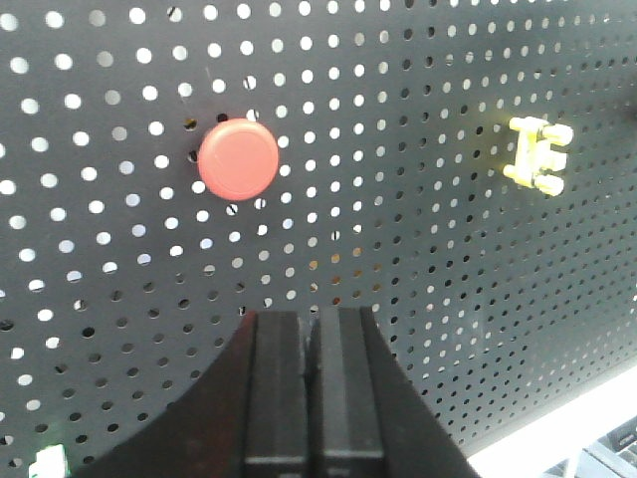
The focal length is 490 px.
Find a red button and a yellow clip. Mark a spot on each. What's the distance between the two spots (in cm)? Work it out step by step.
Red button: at (237, 160), depth ≈ 22.5 cm
Yellow clip: at (537, 155), depth ≈ 30.7 cm
Offset across the image ≈ 17.6 cm
Depth offset = 30.7 − 22.5 = 8.2 cm
Distance = √(offset across the image² + depth offset²) = √(17.6² + 8.2²) = 19.4 cm
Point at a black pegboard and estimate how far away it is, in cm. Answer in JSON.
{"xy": [418, 250], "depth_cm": 33.2}
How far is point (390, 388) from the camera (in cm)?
8.3
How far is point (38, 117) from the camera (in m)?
0.204
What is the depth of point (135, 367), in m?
0.266
